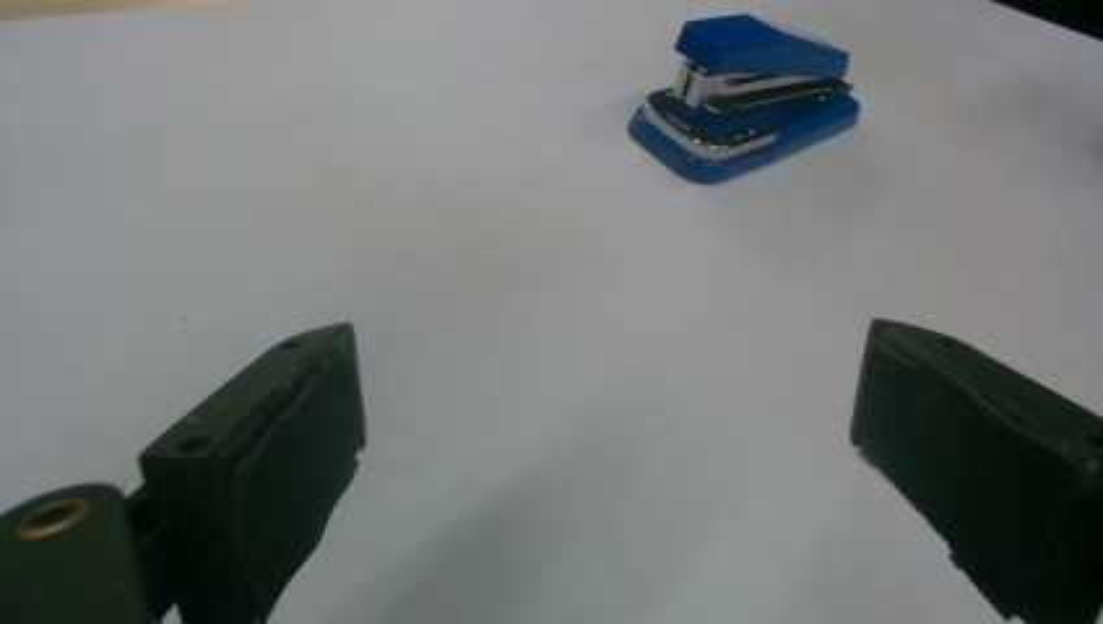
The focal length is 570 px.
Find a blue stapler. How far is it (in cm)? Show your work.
Location: (755, 102)
Endpoints: (630, 132), (835, 50)
Size in pixels = √((835 - 630)² + (132 - 50)²) = 221 px
Real size ≈ 10.9 cm
Depth = focal length · real size / size in pixels = 570 · 10.9 / 221 = 28.1 cm
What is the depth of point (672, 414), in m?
0.171
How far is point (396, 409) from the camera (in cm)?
16.1
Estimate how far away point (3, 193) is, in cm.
19.9
